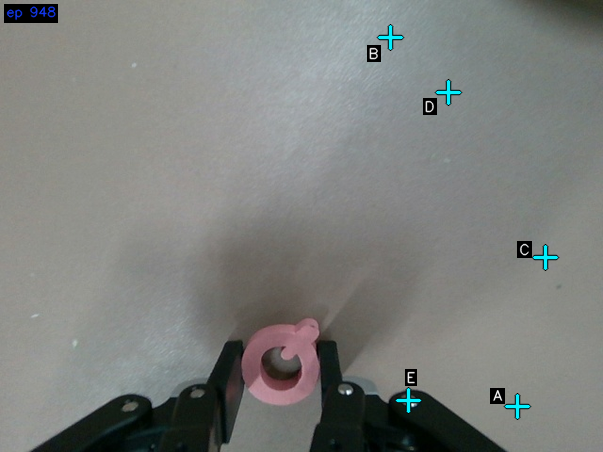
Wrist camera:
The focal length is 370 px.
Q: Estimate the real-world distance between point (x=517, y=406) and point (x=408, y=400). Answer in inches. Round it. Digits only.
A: 4
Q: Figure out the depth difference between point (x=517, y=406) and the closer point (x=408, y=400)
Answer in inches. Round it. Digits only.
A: 2
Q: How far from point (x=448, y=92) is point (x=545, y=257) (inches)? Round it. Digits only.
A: 3
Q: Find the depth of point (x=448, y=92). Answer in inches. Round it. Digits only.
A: 6
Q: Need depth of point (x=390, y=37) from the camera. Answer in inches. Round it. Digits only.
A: 6
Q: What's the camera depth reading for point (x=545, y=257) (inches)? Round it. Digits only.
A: 6
